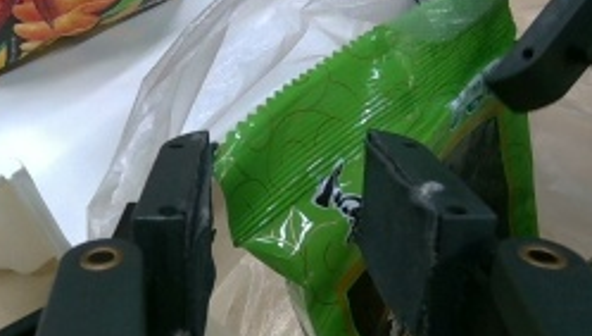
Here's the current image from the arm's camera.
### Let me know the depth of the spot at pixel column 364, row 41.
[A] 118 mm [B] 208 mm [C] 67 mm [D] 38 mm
[A]

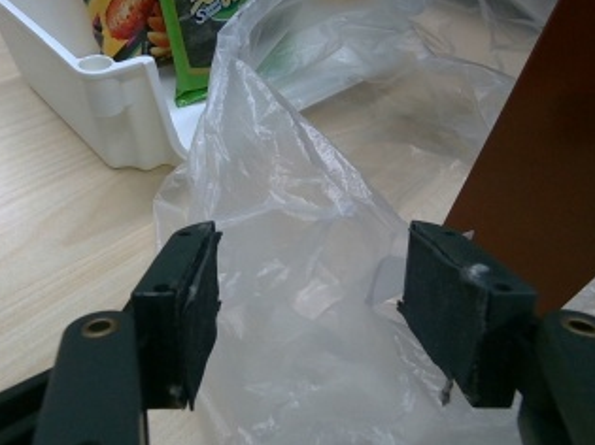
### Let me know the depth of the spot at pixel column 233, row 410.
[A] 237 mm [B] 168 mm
[B]

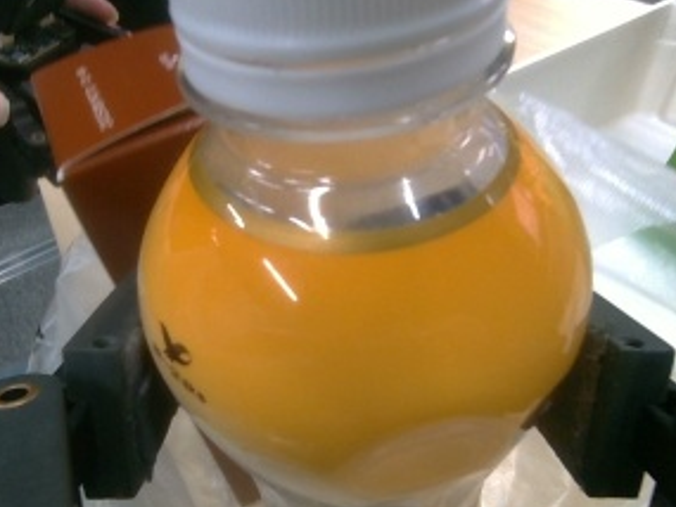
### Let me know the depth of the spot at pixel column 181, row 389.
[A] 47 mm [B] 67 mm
[B]

